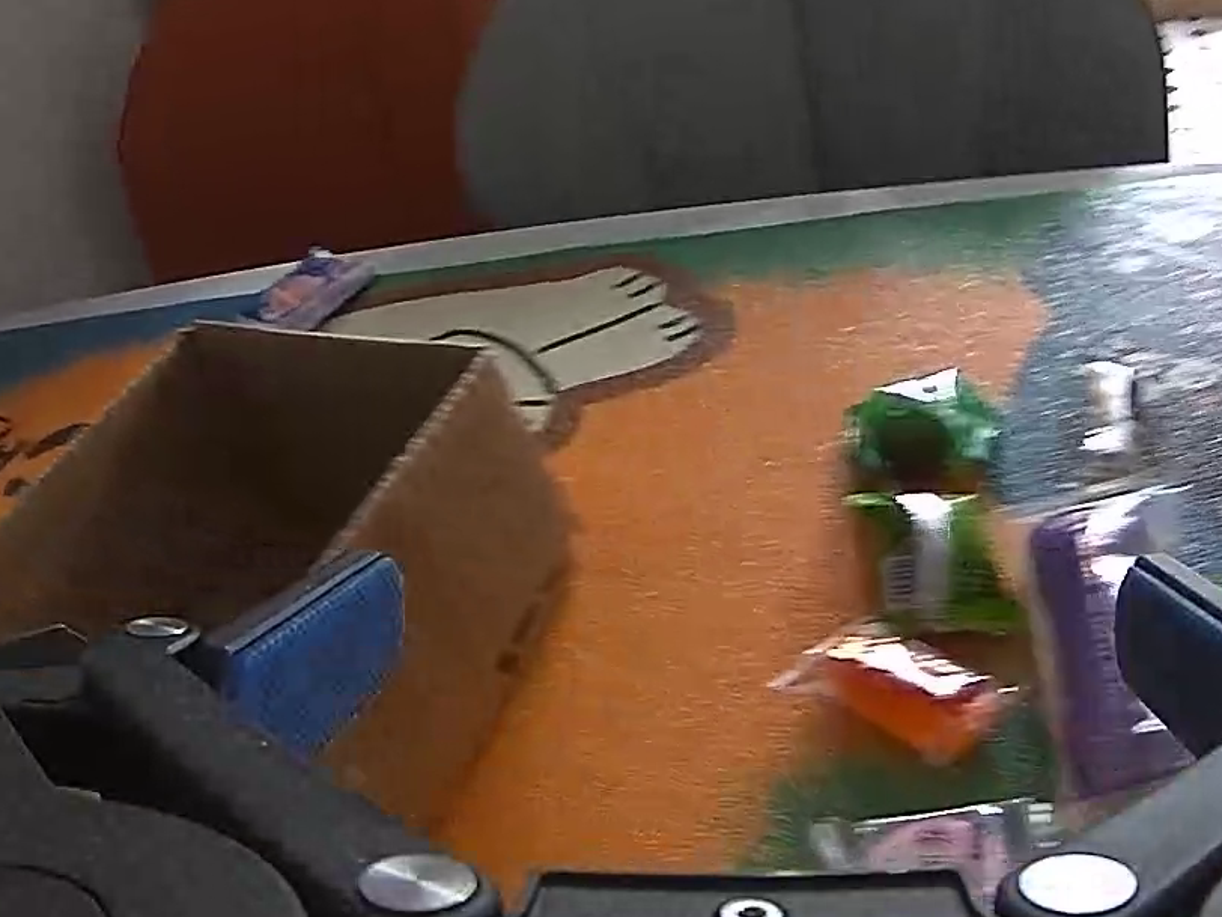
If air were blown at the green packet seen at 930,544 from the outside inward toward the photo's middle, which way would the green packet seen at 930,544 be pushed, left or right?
left
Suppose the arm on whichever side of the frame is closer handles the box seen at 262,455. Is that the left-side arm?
yes
